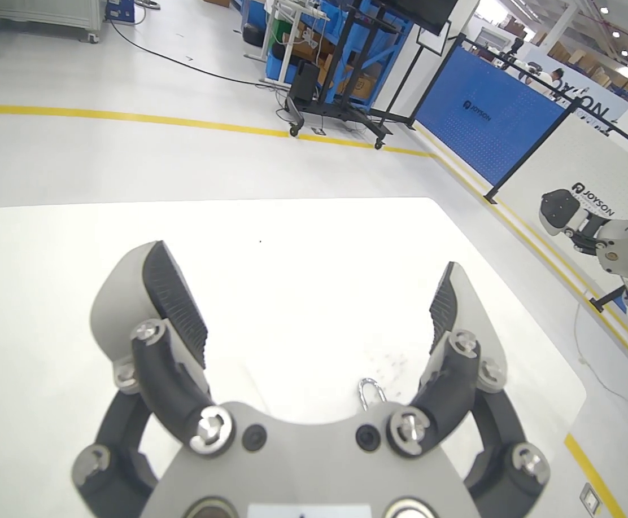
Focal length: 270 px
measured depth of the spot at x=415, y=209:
70.0 cm.
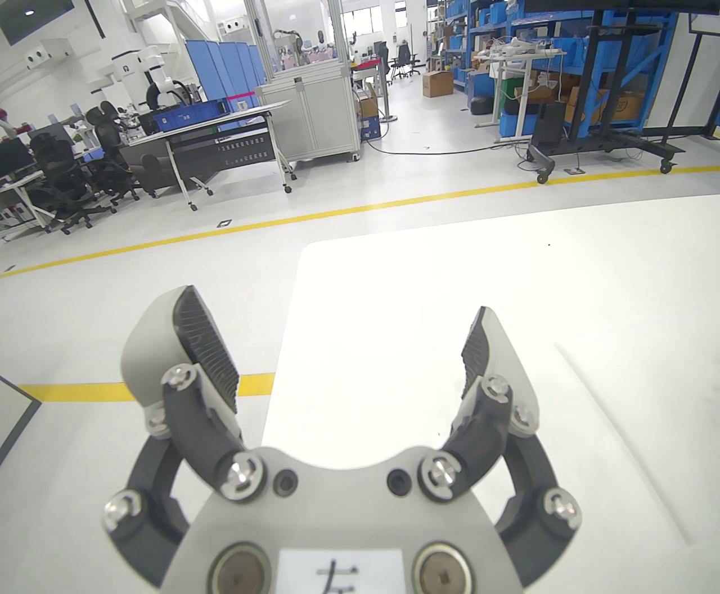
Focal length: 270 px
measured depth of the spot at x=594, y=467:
21.5 cm.
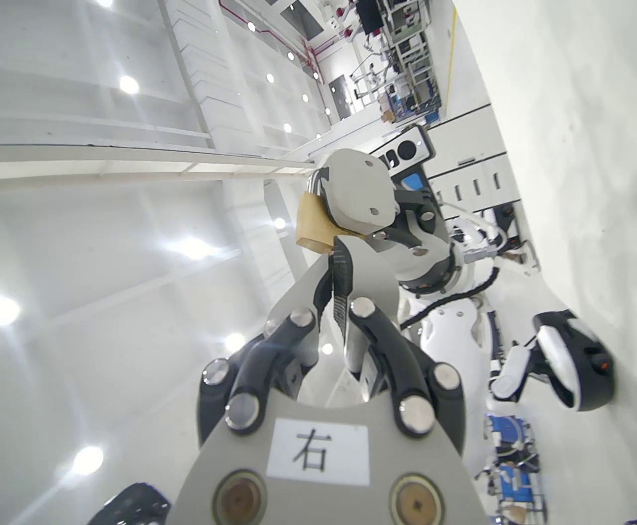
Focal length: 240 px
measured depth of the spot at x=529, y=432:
282.8 cm.
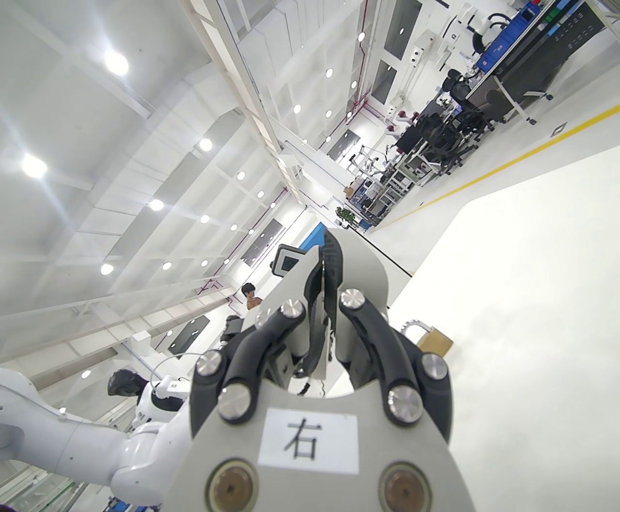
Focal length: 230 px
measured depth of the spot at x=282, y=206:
729.7 cm.
